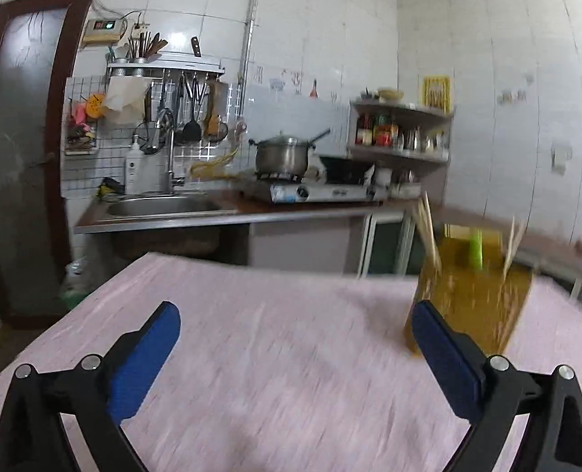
If I drew a straight line from pixel (254, 25) to the stove @ (317, 191), how long would it be? (Unit: m)
Answer: 1.069 m
Between pixel (163, 259) and pixel (260, 31), how far is it? (Unit: m)
Answer: 1.457 m
Which lies at the greater depth: pixel (254, 25) or pixel (79, 194)?
Answer: Pixel (254, 25)
how far away is the stove @ (317, 191) from the camera in this shot
(Unit: m)
Answer: 1.192 m
